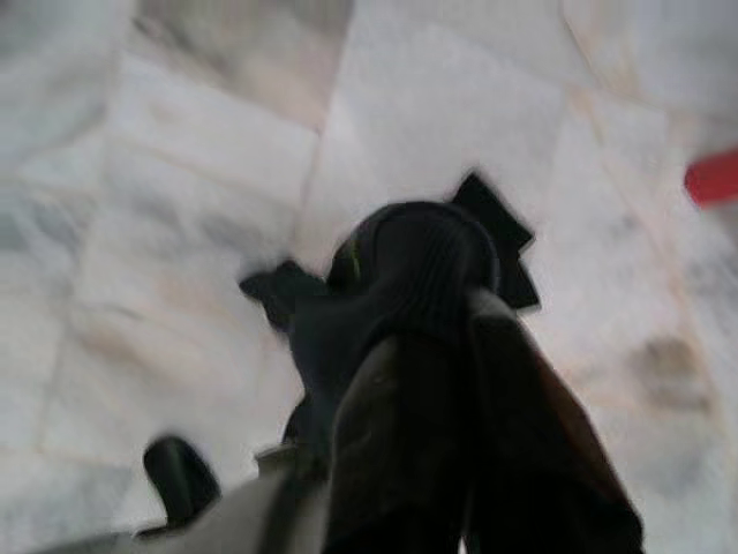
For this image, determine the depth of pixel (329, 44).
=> ~0.666 m
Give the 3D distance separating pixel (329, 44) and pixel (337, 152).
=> ~0.160 m
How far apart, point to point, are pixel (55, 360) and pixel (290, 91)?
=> ~0.486 m
